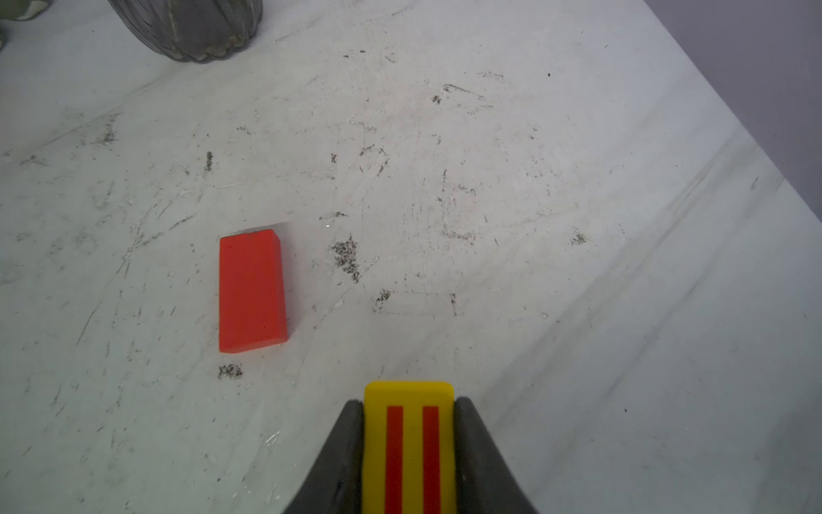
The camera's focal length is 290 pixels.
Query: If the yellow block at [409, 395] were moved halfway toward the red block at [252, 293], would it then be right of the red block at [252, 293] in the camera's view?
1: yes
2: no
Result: 1
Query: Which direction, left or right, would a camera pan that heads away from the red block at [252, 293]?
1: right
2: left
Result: 1
